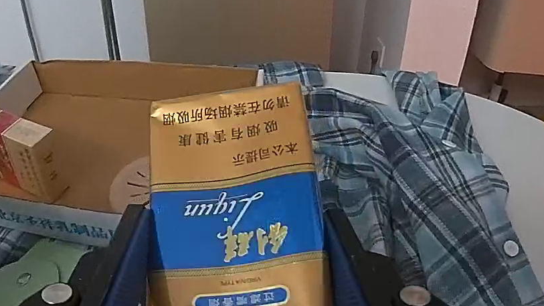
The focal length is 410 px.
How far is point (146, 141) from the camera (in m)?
0.345
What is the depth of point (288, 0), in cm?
105.8
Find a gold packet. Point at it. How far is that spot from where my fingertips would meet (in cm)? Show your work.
Where the fingertips would meet: at (233, 223), depth ≈ 12.9 cm
Gold packet: at (236, 219), depth ≈ 11.2 cm
Ahead = object depth - fingertip depth = 11.2 - 12.9 = -1.7 cm
Right of the fingertips ≈ 0.1 cm
Down from the fingertips ≈ -0.6 cm
Total distance = √(ahead² + right² + down²) = √((-1.7)² + 0.1² + (-0.6)²) = 1.8 cm
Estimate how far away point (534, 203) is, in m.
0.273
